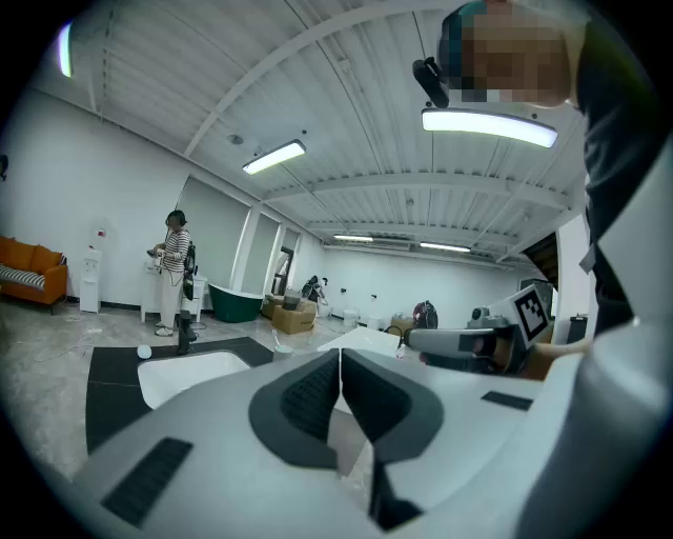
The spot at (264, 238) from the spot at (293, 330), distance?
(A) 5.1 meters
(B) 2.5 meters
B

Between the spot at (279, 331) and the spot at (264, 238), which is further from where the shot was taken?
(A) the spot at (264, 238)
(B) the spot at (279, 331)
A

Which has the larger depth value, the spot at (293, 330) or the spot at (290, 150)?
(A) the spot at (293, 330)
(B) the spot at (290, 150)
A

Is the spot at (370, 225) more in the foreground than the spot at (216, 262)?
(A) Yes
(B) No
B

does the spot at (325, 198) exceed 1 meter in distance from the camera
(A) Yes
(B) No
A

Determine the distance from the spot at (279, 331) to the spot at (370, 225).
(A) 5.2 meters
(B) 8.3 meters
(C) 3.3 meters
C

